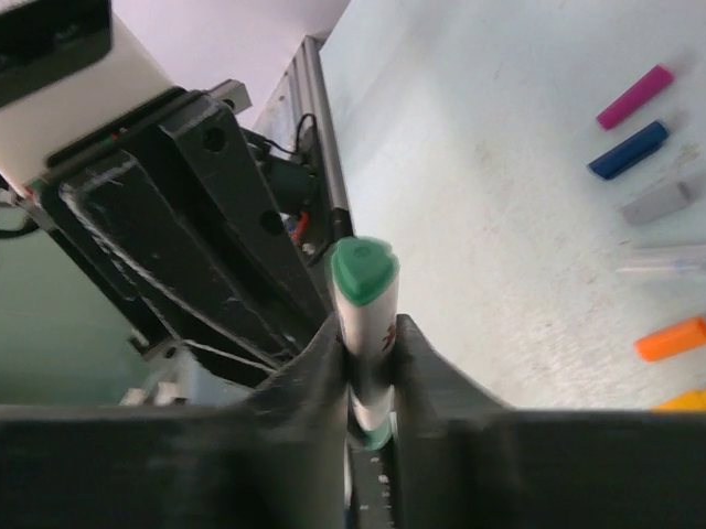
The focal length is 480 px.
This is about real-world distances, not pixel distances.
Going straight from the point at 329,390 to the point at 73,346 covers 197.4 cm.
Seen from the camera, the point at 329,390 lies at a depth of 8.7 cm.
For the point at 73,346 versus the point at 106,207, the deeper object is the point at 73,346.
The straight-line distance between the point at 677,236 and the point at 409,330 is 18.3 cm.
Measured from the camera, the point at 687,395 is 19.9 cm away.
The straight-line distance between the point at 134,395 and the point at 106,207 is 107.0 cm.
